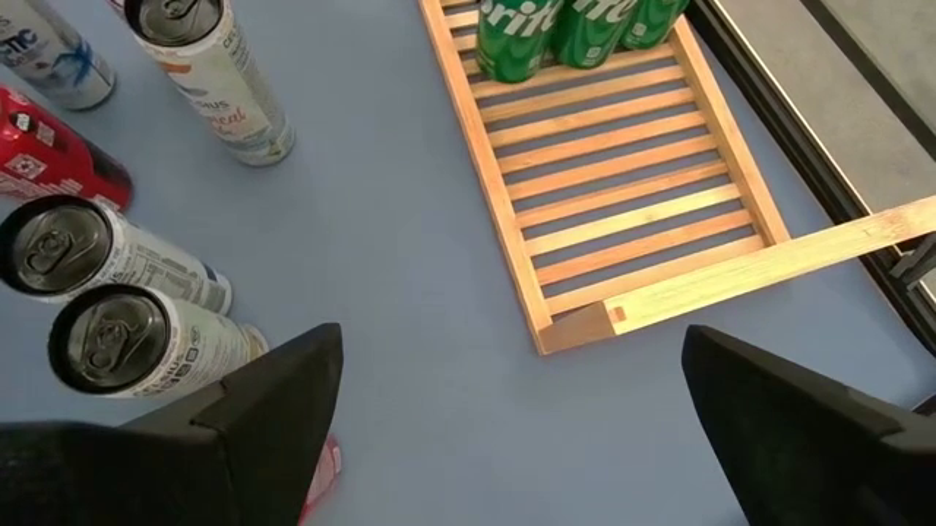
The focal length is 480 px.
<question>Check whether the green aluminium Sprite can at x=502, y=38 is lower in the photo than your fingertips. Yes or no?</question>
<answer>no</answer>
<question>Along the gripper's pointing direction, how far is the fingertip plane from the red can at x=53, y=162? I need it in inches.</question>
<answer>8.8</answer>
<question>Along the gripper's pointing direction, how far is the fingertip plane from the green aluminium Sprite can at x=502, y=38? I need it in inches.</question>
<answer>14.1</answer>
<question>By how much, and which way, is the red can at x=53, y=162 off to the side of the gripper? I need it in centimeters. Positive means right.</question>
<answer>-29.5</answer>
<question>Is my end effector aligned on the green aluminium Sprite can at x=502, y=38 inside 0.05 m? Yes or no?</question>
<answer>no</answer>
